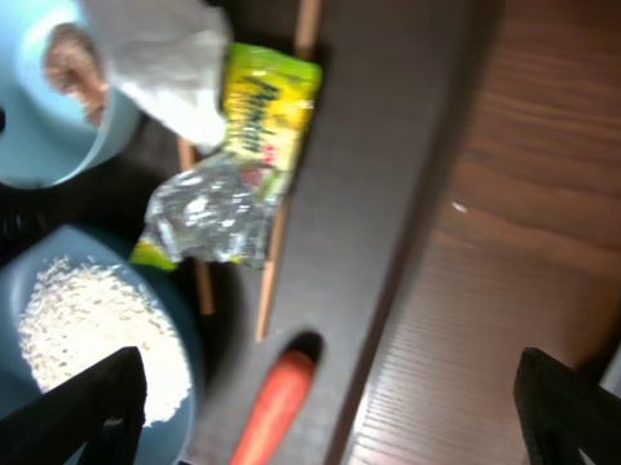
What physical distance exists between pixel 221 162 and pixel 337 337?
0.135 m

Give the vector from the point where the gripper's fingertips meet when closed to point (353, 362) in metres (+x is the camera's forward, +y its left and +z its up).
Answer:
(0.185, -0.024, -0.053)

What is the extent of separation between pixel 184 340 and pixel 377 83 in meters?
0.188

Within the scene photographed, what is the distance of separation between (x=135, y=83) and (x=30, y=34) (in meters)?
0.116

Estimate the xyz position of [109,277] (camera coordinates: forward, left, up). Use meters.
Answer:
(0.308, 0.143, -0.032)

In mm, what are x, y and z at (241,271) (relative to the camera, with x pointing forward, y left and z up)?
(286, 46, -26)

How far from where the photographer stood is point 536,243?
237 millimetres

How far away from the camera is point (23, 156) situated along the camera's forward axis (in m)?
0.277

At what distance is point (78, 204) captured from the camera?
0.305 metres

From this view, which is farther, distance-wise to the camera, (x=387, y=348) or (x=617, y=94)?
(x=387, y=348)

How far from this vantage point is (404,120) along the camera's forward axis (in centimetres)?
23.7

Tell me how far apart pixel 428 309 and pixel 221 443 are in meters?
0.191

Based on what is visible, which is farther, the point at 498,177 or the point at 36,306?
the point at 36,306

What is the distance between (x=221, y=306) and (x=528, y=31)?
9.87 inches

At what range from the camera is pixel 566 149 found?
0.222 m

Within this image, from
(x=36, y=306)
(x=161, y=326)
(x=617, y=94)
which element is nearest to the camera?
(x=617, y=94)

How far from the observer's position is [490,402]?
0.265m

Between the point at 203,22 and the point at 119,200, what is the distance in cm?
13.5

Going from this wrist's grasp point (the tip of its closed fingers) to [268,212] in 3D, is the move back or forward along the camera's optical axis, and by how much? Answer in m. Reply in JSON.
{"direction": "forward", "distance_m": 0.152}

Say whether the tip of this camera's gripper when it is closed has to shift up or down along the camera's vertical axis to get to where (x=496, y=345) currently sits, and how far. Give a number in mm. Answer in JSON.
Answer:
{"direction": "down", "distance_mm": 37}

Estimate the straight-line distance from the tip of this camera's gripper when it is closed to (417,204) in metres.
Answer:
0.170

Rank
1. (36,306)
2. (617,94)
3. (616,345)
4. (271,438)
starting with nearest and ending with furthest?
(617,94) < (616,345) < (271,438) < (36,306)

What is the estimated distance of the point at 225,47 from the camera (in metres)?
0.238

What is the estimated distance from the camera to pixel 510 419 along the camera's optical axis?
0.868 ft

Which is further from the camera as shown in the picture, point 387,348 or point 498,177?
point 387,348

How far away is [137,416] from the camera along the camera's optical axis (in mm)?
95

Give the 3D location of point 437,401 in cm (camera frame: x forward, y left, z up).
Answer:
(27.5, -8.5, -11.3)
